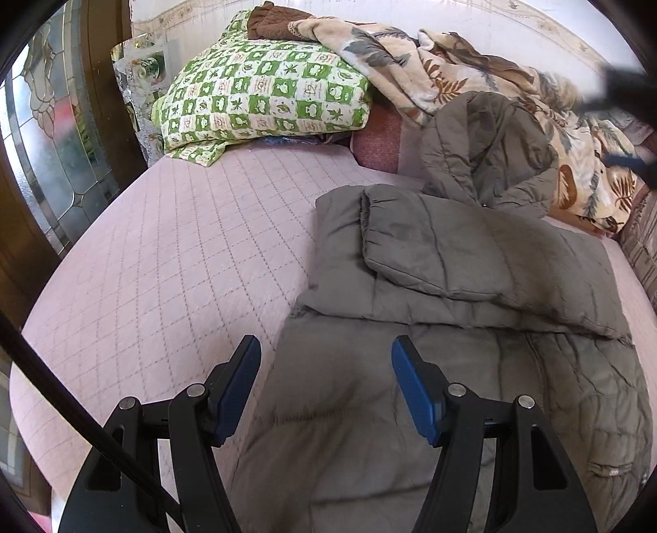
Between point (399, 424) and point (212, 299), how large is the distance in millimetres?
215

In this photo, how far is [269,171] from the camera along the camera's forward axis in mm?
426

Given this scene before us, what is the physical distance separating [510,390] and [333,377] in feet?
0.508

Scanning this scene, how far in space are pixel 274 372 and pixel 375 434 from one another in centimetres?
8.8

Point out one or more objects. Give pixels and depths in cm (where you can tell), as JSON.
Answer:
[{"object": "green-and-white checked pillow", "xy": [263, 99], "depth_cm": 36.0}, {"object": "pink quilted bed", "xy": [172, 254], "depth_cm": 29.6}, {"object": "cream leaf-print blanket", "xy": [443, 70]}, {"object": "large grey-green quilted hooded jacket", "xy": [460, 356], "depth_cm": 18.1}, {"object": "hood", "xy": [488, 152], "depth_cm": 33.8}, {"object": "glass-panelled door", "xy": [49, 144]}]

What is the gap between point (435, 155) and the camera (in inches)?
13.04

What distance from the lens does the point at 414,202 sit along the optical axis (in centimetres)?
23.3

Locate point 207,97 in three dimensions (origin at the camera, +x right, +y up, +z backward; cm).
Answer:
(-24.4, 35.9, -37.8)

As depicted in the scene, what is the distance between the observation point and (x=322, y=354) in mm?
186

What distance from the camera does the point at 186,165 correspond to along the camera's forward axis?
46.3 cm

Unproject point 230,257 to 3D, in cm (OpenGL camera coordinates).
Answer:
(-11.9, 2.1, -29.4)

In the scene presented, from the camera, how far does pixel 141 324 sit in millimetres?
224

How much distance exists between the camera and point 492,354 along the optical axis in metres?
0.182

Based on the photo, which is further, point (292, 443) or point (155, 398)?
point (155, 398)

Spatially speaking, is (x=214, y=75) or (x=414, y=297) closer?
(x=414, y=297)

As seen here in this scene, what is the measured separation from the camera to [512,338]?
0.643ft

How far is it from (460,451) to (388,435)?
12.1 cm
